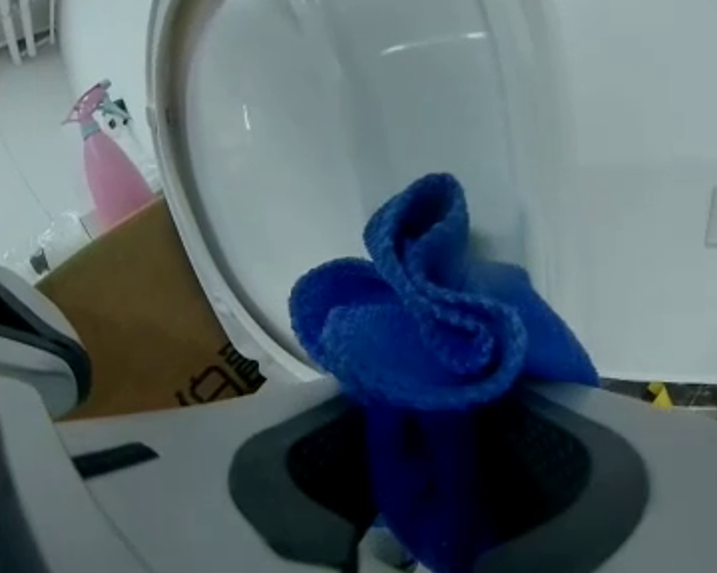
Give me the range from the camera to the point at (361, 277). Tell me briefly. The camera depth at the point at (361, 277) is 105mm.
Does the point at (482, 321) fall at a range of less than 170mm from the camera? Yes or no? Yes
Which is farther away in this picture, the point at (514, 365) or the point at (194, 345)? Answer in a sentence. As for the point at (514, 365) and the point at (194, 345), the farther away is the point at (194, 345).
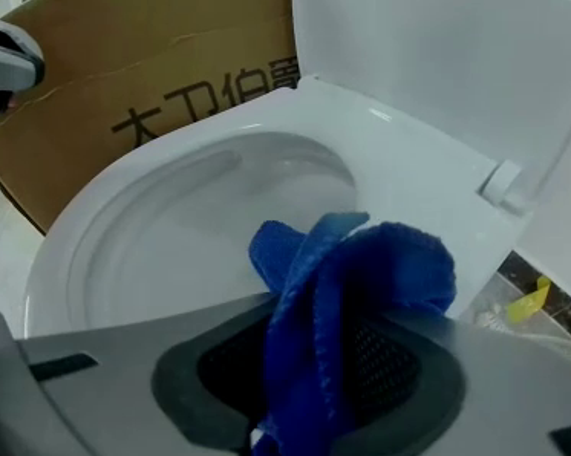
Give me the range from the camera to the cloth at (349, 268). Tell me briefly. The camera depth at the cloth at (349, 268) is 88mm.
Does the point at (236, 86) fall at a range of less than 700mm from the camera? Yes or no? Yes
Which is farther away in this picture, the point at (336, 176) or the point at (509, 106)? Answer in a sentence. As for the point at (336, 176) and the point at (509, 106), the farther away is the point at (336, 176).
